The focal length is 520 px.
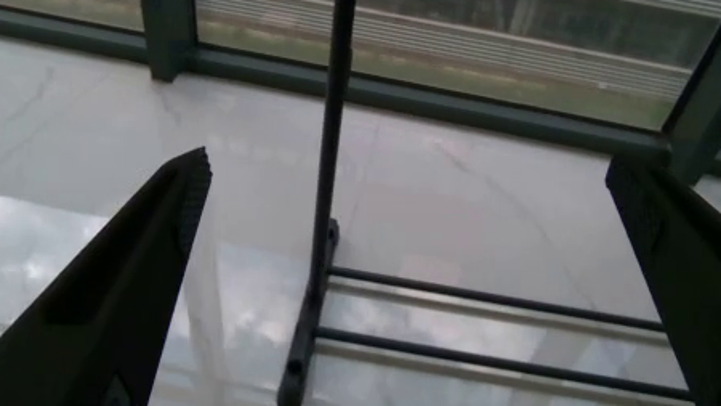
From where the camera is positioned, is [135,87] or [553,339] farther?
[135,87]

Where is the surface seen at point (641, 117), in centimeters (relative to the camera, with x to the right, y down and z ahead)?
(84.2, -25.5, 153.9)

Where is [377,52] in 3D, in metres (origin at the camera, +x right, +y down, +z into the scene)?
(0.050, -0.453, 1.542)

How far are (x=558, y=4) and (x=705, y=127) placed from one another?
0.519 metres

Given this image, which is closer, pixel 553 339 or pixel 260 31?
pixel 553 339

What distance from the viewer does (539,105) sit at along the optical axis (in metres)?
1.564

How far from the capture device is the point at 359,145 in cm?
143.3

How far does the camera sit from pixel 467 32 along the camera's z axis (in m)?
1.462

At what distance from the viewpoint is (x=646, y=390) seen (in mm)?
937

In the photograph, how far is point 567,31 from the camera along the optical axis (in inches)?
55.60

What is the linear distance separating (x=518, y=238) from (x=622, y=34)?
0.662 meters

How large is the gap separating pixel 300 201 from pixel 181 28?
2.251ft

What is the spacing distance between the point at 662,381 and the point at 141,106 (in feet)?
4.565

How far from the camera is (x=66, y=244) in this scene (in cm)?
105.0

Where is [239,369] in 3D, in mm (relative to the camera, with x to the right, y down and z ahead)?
(-205, 281, 897)

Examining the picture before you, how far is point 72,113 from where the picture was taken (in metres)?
1.378

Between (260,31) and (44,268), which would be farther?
(260,31)

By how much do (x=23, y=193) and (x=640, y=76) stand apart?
1608mm

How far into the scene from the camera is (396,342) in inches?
37.67

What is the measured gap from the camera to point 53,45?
63.28 inches

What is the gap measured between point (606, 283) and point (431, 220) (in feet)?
1.342
